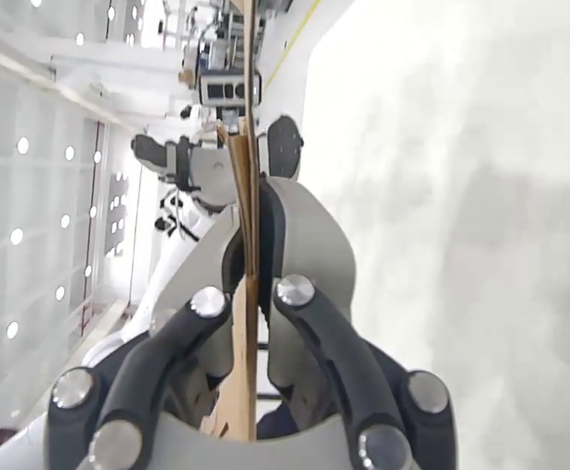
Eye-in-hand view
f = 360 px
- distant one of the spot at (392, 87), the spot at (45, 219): The spot at (45, 219)
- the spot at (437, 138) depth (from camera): 0.28 meters
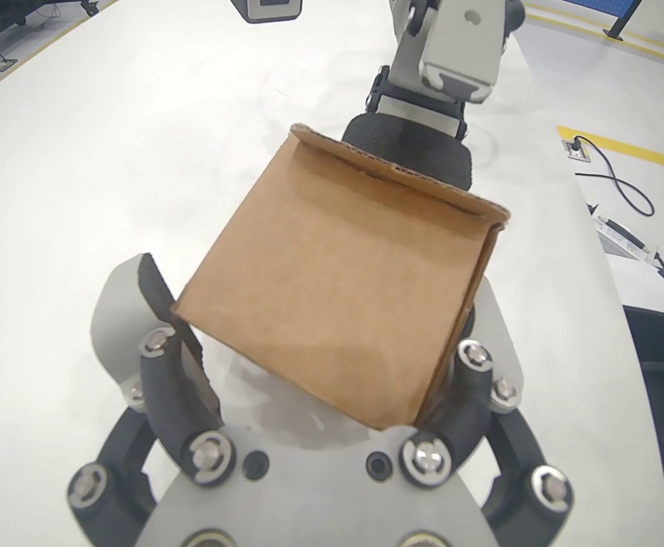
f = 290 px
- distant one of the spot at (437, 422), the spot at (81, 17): The spot at (81, 17)
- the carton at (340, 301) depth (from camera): 0.09 meters
